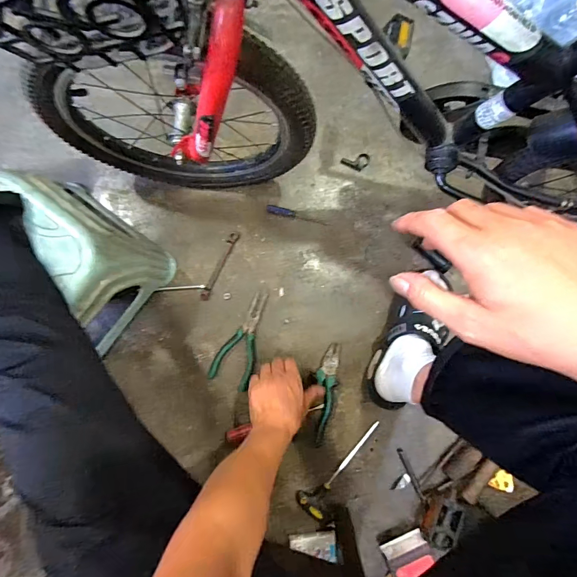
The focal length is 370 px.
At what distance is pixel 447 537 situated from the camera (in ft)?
2.222

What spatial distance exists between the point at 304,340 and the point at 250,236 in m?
0.228

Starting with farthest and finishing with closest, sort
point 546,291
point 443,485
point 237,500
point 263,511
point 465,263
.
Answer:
point 443,485 > point 263,511 > point 237,500 > point 465,263 > point 546,291

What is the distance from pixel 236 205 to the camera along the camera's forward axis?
72.4cm

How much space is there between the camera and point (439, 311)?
24.9cm

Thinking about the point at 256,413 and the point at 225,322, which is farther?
the point at 225,322

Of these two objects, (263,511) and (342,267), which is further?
(342,267)

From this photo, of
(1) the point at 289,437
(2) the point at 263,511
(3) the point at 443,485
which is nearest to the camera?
(2) the point at 263,511

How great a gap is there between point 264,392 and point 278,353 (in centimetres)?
13.4

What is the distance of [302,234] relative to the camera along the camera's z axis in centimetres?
73.9

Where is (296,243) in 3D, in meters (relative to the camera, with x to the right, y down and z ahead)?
(0.016, -0.089, 0.737)

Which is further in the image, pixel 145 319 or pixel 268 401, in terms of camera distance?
pixel 145 319

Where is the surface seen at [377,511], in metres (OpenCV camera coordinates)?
(0.170, 0.424, 0.708)

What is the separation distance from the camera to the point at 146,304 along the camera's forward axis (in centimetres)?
70.8

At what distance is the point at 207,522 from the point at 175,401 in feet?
1.380

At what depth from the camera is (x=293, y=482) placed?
707mm

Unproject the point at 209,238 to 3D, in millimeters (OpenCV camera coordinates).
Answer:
(-153, -97, 723)

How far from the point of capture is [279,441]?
504mm

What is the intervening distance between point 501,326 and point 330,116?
651mm

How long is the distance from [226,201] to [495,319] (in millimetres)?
588

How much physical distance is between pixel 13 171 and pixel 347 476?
0.747m

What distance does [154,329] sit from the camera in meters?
0.713

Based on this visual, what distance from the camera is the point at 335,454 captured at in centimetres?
70.8
